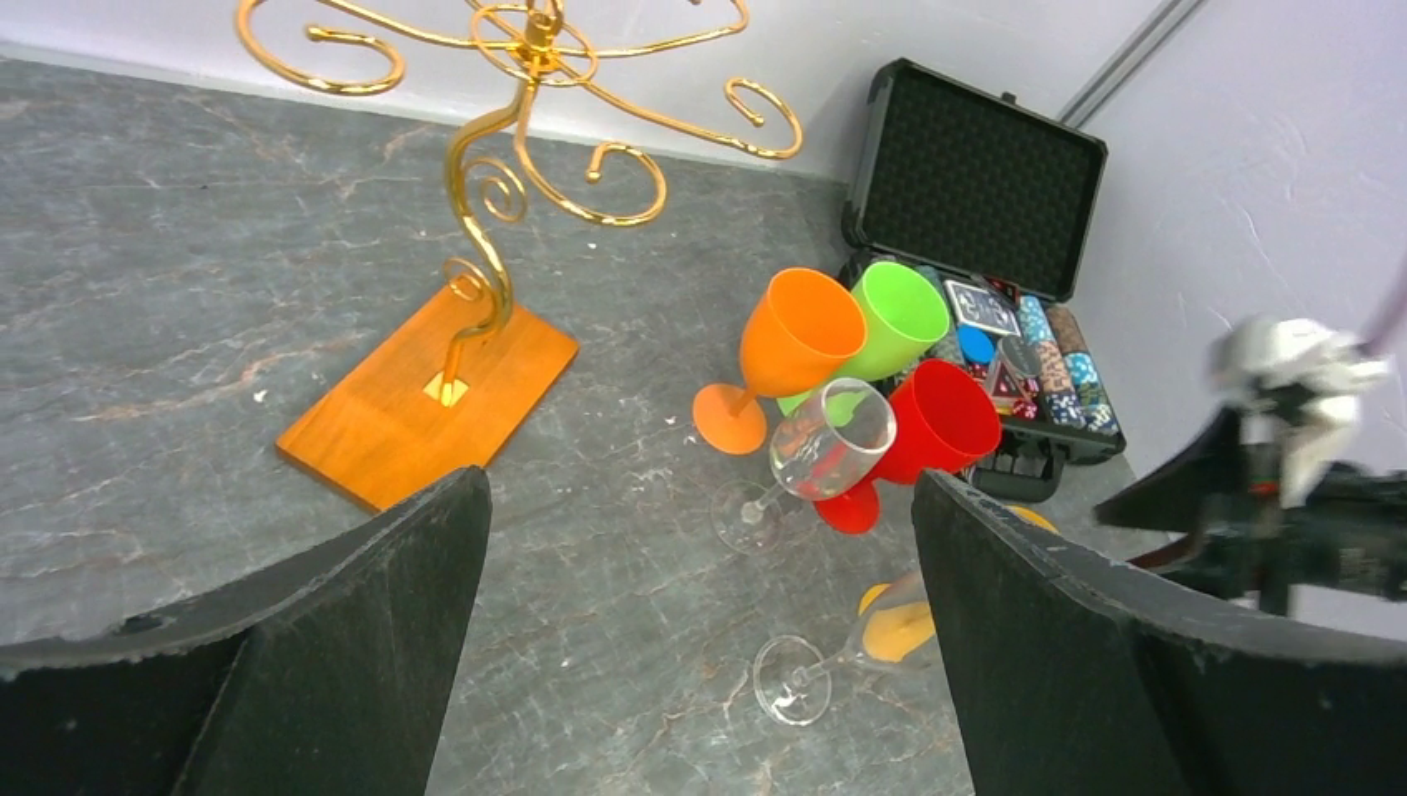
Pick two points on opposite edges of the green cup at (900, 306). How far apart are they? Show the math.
Actual size ≈ 9.8 cm
Opposite edges: (884, 377), (909, 267)
Apparent size = √((909 - 884)² + (377 - 267)²) = 113 px
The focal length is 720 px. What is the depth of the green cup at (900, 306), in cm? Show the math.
Depth = focal length × actual size / apparent size = 720 × 9.8 / 113 = 62.4 cm
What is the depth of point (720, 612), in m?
0.561
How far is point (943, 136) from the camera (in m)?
0.820
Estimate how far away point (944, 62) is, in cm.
85.6
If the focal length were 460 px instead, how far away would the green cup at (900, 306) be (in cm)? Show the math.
Depth = focal length × actual size / apparent size = 460 × 9.8 / 113 = 39.9 cm
